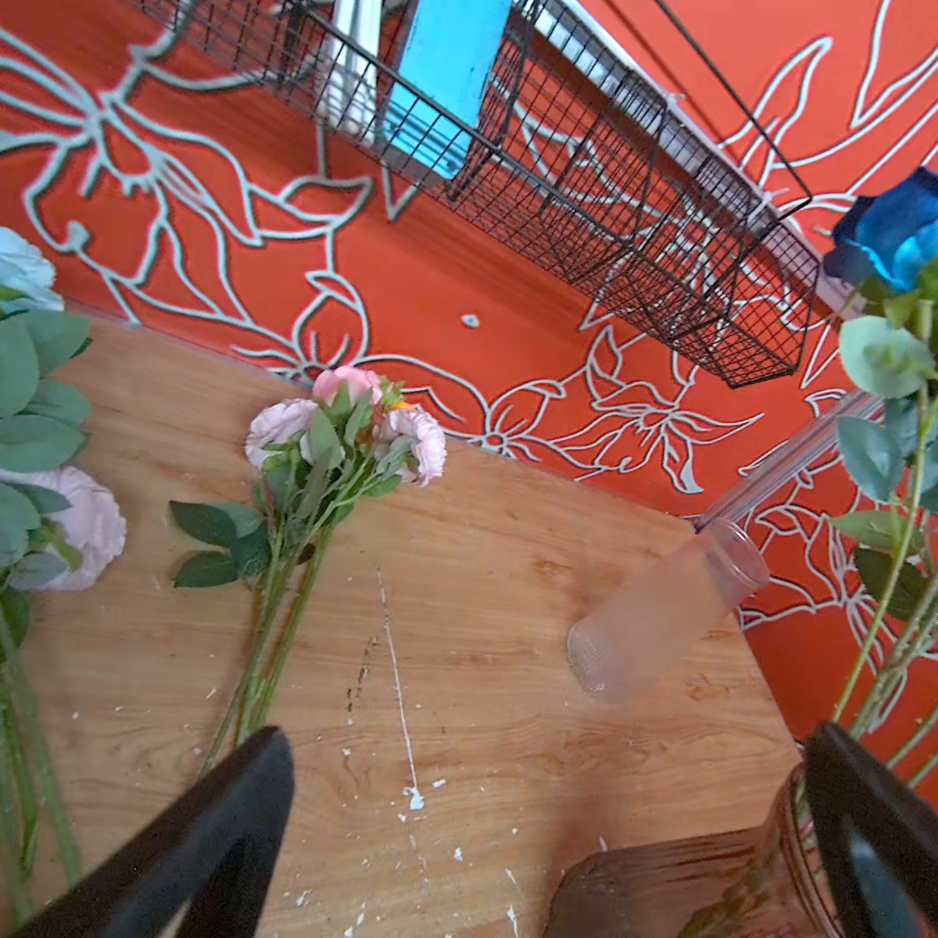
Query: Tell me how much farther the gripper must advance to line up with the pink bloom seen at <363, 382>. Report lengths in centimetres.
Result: The pink bloom seen at <363, 382>: 40.3 cm.
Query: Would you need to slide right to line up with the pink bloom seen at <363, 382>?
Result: no
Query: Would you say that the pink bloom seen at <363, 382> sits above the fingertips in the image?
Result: Yes.
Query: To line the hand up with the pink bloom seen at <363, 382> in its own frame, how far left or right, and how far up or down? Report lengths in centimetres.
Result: It's 16.3 cm to the left and 7.7 cm down in the gripper's frame.
